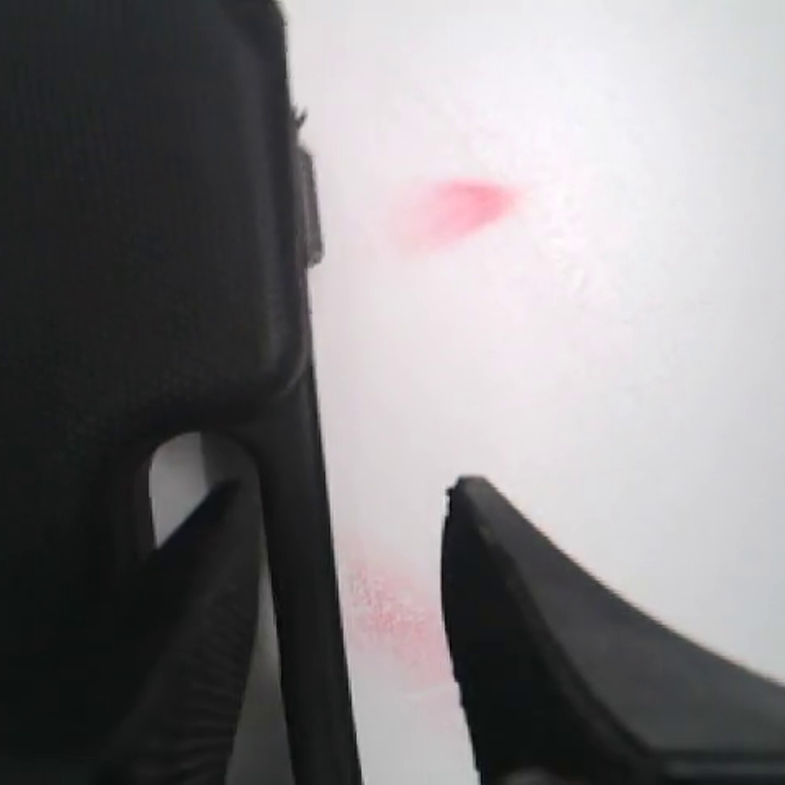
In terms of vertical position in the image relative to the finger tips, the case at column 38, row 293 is further up.
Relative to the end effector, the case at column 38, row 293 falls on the left.
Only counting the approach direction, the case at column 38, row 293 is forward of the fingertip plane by 2.7 cm.
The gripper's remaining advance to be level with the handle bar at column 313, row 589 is 2.9 cm.
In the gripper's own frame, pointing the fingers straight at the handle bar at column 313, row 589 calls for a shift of 0.8 cm left and 2.5 cm down.
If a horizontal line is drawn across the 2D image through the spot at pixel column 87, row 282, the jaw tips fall below it.
